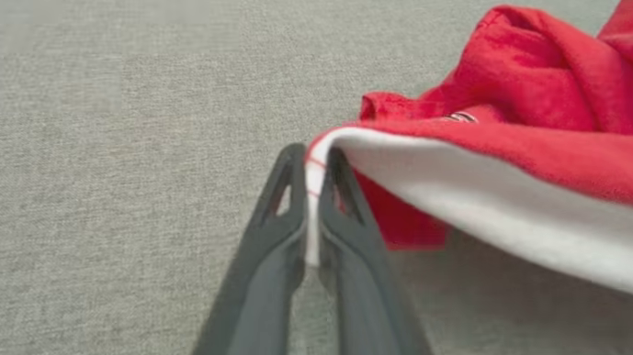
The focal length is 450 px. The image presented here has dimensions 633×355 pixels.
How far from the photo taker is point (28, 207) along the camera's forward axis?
0.159m

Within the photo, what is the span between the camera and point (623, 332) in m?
0.150

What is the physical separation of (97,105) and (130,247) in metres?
0.083

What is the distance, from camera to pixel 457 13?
0.302 m

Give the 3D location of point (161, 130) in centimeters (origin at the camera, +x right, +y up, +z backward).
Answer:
(-6.7, 2.0, -19.2)

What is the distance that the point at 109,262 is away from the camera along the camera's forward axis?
148 mm

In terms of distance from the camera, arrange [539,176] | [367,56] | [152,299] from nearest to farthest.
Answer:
[539,176], [152,299], [367,56]

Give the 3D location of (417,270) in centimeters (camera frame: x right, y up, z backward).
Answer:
(3.4, -3.1, -15.7)

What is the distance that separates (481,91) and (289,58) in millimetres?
107

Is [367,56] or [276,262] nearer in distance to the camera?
[276,262]

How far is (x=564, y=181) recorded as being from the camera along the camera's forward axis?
0.322ft

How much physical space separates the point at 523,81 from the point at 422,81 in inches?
2.94

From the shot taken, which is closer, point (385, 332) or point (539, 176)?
point (385, 332)

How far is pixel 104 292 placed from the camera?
0.466 feet

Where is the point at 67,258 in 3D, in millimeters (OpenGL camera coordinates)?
(-83, -27, -148)

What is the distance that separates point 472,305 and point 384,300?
3.74 inches

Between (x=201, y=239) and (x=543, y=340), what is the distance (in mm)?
114

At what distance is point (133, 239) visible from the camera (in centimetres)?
15.5

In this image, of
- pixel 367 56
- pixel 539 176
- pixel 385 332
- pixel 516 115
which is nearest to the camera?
pixel 385 332

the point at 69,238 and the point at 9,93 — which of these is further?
the point at 9,93

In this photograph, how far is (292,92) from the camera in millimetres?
218

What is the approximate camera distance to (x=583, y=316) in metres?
0.152

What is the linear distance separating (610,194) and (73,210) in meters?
0.164
